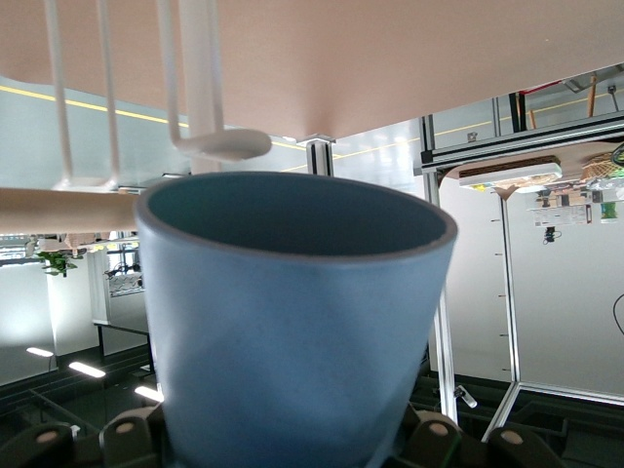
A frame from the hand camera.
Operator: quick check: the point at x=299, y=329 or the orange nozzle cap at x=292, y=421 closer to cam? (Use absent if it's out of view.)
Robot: absent
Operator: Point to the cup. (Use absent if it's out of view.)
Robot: x=292, y=322
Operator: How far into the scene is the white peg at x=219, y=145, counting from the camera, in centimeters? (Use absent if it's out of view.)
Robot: Maybe 10.9 centimeters.
